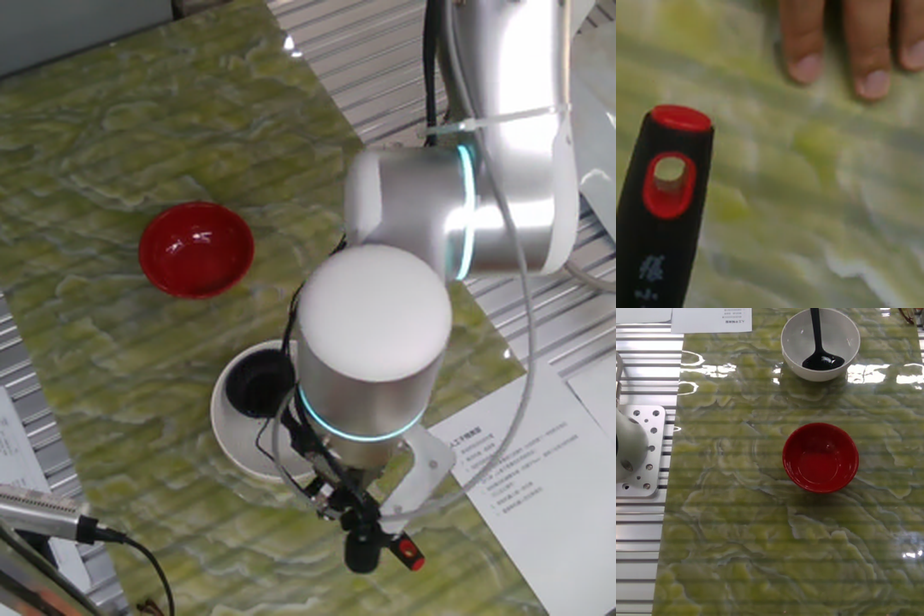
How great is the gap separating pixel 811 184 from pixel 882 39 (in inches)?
2.85

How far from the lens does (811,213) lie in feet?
1.255

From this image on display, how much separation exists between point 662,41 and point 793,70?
0.060m

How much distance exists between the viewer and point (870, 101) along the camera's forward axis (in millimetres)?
385

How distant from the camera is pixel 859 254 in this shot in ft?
1.270

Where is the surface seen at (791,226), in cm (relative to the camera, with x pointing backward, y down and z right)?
(-38.1, 3.3, 1.0)

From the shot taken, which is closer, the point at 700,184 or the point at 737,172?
the point at 700,184

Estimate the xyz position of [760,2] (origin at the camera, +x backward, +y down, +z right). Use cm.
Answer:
(-37.5, -6.9, -0.4)

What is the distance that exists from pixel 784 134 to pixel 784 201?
0.031 m

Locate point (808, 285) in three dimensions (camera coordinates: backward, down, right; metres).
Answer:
(-0.383, 0.060, 0.017)

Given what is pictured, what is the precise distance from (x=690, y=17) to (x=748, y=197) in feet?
0.283

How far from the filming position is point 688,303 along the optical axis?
373 mm

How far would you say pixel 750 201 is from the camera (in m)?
0.377

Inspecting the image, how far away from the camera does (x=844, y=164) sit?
1.261ft

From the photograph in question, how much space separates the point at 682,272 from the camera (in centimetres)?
23.4

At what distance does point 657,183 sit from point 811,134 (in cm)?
16.5

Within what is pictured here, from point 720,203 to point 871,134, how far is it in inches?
3.00

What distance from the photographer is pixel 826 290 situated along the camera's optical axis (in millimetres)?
385

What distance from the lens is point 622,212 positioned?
228 mm

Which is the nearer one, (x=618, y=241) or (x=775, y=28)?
(x=618, y=241)
